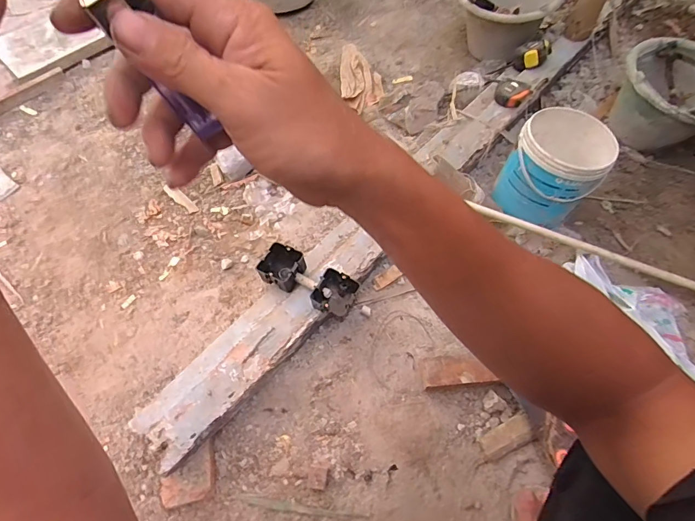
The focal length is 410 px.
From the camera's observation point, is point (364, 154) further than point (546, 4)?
No

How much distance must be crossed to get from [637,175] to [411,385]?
2.405 ft

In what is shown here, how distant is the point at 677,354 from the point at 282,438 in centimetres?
66.2

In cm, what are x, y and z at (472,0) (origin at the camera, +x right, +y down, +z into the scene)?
(30.4, -63.4, 100.5)

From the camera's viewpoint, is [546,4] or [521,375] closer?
[521,375]

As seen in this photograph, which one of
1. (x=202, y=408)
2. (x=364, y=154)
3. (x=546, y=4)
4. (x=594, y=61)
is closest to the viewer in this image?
(x=364, y=154)

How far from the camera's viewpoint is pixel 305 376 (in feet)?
2.347

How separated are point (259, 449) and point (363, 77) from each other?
0.954 metres

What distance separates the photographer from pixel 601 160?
87.0cm

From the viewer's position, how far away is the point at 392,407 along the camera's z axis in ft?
2.251

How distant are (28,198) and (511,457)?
3.974 feet

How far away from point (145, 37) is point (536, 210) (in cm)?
82.2

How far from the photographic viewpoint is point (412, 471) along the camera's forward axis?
0.650m

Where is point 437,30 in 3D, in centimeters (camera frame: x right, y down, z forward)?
(28.1, -71.8, 128.7)

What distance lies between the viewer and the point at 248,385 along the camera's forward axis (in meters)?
0.664

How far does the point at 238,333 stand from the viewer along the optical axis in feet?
2.351

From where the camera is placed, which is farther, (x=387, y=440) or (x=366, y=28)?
(x=366, y=28)

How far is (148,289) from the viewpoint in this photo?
2.750 ft

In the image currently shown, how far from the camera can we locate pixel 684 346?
712mm

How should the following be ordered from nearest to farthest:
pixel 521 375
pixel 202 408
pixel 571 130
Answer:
pixel 521 375 < pixel 202 408 < pixel 571 130

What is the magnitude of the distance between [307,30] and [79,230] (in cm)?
89.9

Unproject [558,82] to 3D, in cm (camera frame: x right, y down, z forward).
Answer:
(55.1, -46.6, 108.7)

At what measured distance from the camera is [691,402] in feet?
0.830
